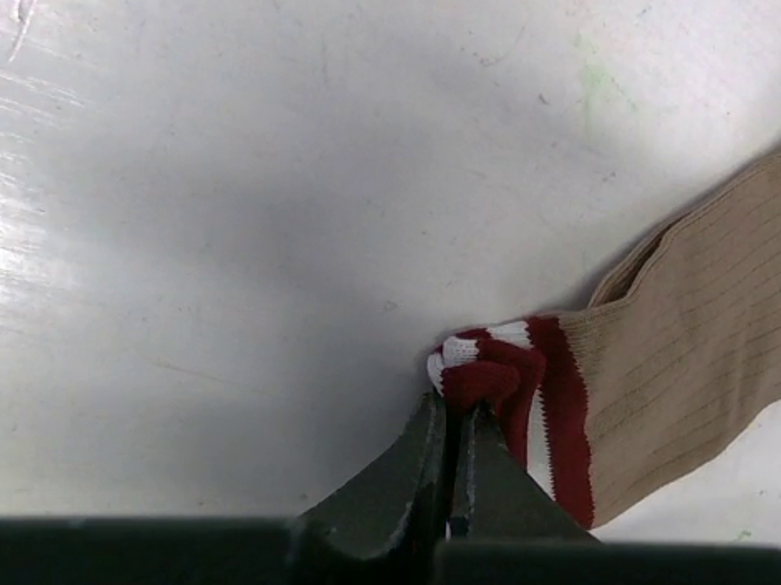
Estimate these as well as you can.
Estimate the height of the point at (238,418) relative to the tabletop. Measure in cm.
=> 0.0
